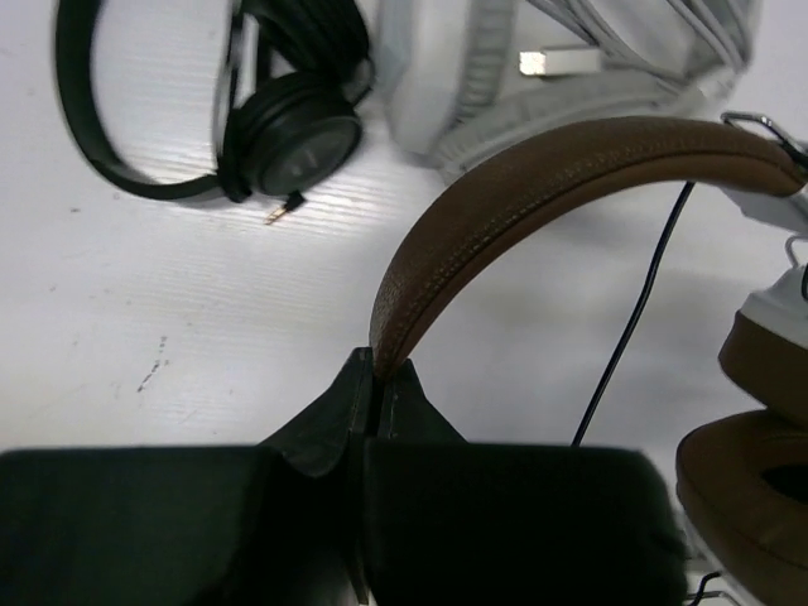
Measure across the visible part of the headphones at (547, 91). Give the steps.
Real size ≈ 16.0 cm
Endpoints: (381, 91), (729, 91)
Apparent size = 729 − 381 = 348 px
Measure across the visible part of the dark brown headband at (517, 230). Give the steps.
Real size ≈ 9.0 cm
Endpoints: (378, 294), (741, 130)
Apparent size = √((741 − 378)² + (294 − 130)²) = 398 px
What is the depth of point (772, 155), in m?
0.11
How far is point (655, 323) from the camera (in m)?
0.32
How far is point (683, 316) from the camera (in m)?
0.33
